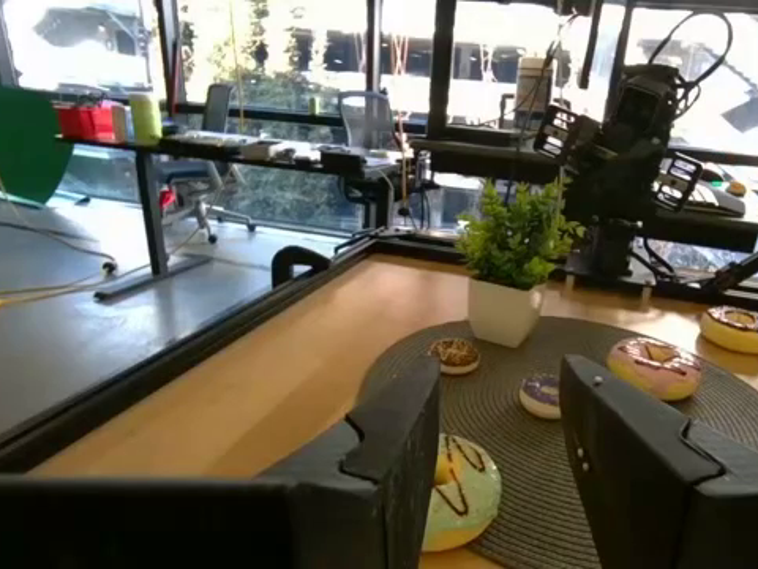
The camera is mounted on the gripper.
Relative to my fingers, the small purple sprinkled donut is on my right.
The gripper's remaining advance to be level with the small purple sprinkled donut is 29 cm.
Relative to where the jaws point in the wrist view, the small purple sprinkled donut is 17 cm down.
